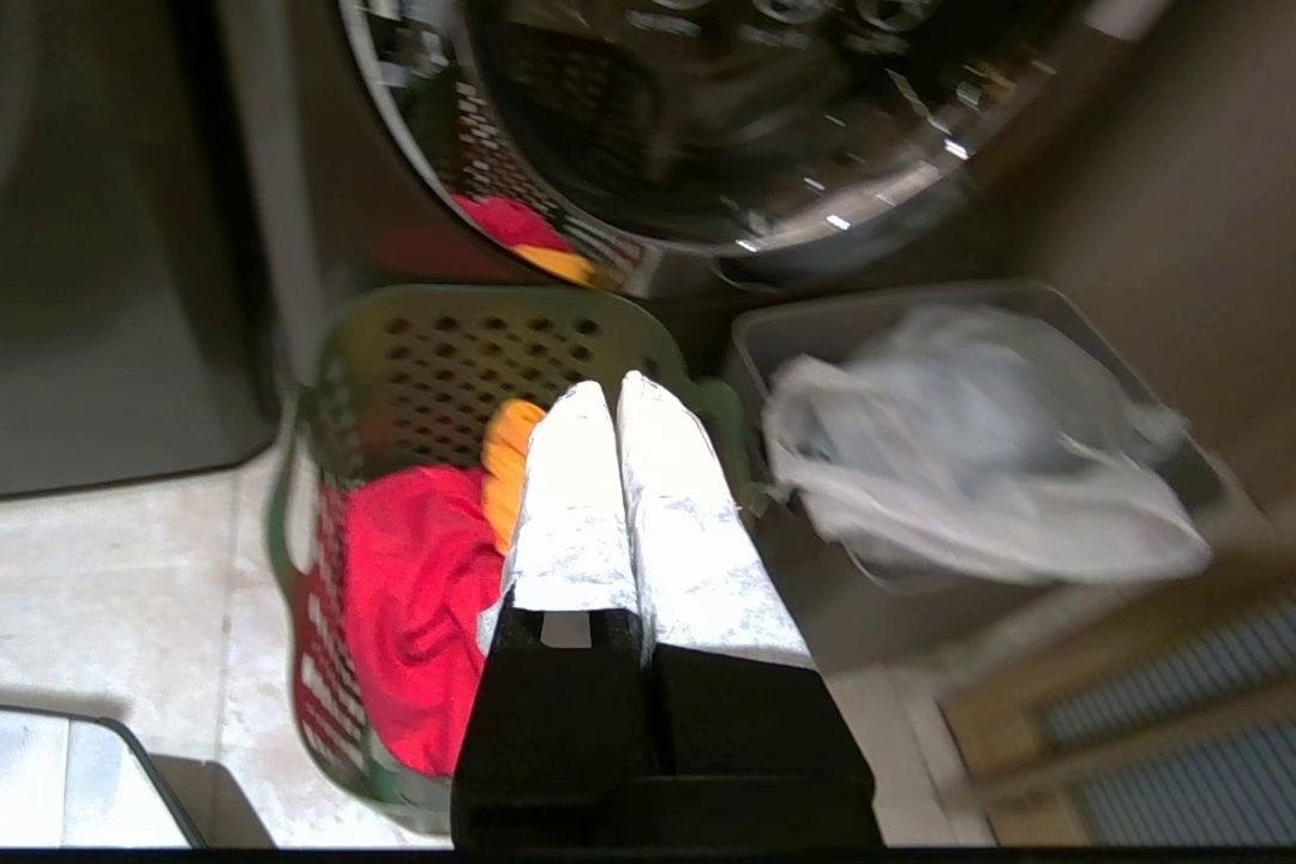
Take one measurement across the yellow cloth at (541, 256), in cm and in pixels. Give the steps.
True size ≈ 6.7 cm
Edges: (514, 247), (593, 275)
Apparent size = √((593 - 514)² + (275 - 247)²) = 84 px
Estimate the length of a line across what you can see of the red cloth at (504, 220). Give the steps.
True size ≈ 9.4 cm
Edges: (458, 202), (574, 248)
Apparent size = √((574 - 458)² + (248 - 202)²) = 125 px
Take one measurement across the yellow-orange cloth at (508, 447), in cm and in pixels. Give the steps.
True size ≈ 11.2 cm
Edges: (489, 521), (521, 400)
Apparent size = √((521 - 489)² + (521 - 400)²) = 125 px
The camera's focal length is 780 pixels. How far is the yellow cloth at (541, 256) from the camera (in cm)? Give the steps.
Depth = focal length × true size / apparent size = 780 × 6.7 / 84 = 62.2 cm
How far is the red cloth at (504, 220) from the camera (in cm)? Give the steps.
Depth = focal length × true size / apparent size = 780 × 9.4 / 125 = 58.7 cm
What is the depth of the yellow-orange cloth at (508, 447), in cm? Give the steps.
Depth = focal length × true size / apparent size = 780 × 11.2 / 125 = 69.9 cm
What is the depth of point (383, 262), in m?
0.596
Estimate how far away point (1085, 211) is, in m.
0.653
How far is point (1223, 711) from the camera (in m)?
0.461
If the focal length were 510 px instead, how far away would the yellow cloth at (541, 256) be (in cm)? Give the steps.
Depth = focal length × true size / apparent size = 510 × 6.7 / 84 = 40.7 cm
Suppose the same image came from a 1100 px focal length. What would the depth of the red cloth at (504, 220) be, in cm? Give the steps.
Depth = focal length × true size / apparent size = 1100 × 9.4 / 125 = 82.7 cm
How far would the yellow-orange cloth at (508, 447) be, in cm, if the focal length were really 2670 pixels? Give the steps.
Depth = focal length × true size / apparent size = 2670 × 11.2 / 125 = 239.2 cm
